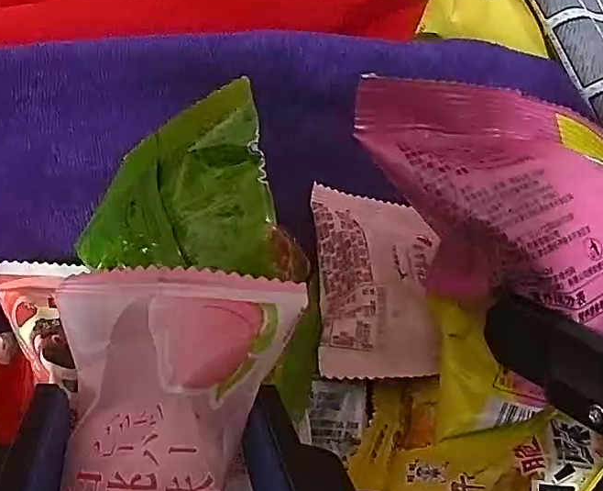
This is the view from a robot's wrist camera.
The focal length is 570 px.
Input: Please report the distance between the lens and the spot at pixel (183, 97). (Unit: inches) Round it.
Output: 8 inches
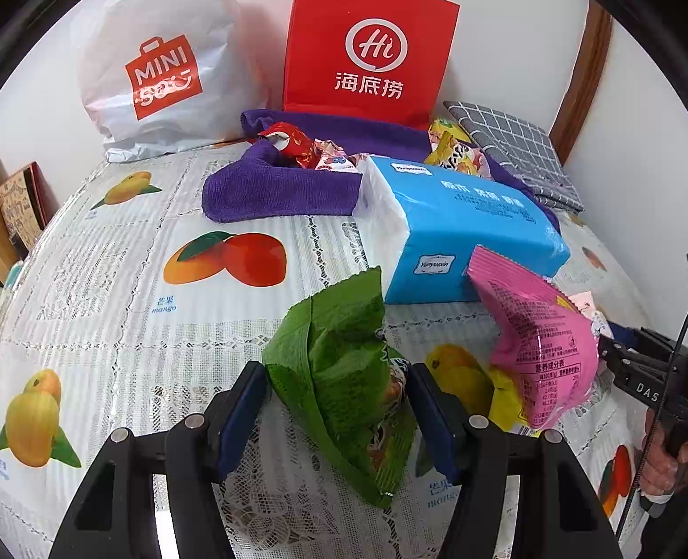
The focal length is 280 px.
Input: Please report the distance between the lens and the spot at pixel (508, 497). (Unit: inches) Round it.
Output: 3 inches
